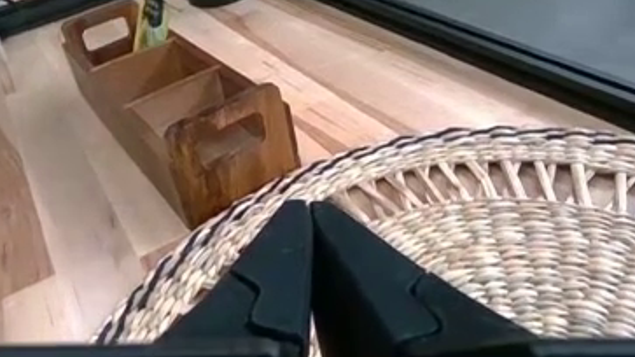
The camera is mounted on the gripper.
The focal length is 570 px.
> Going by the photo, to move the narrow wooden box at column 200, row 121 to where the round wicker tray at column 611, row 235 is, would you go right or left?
Right.
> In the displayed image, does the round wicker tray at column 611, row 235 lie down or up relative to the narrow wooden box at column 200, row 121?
Down.
